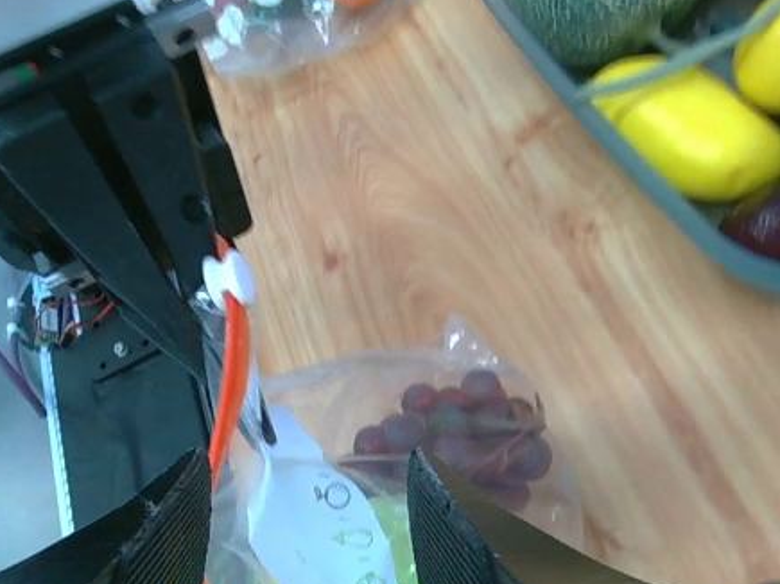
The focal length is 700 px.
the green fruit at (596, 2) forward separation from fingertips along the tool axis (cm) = 34.1
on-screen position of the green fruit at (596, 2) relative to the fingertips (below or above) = above
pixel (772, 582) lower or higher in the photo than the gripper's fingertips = lower
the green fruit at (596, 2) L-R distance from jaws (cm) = right: 16.4
